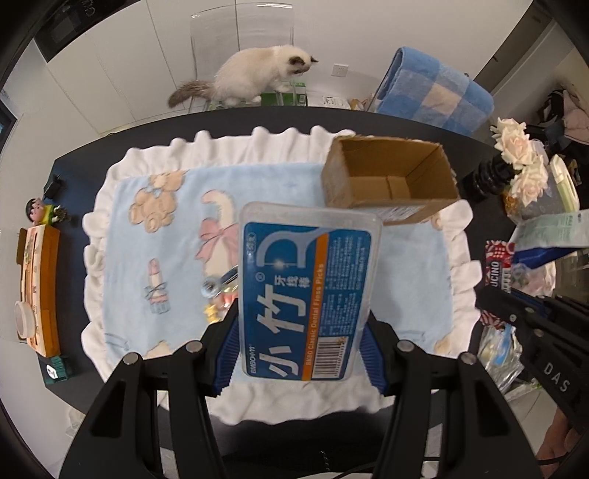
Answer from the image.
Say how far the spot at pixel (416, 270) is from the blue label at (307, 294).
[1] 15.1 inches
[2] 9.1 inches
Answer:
1
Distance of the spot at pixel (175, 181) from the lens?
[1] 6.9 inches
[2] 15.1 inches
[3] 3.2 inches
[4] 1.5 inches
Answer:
2
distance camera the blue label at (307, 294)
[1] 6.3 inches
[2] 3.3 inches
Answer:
2
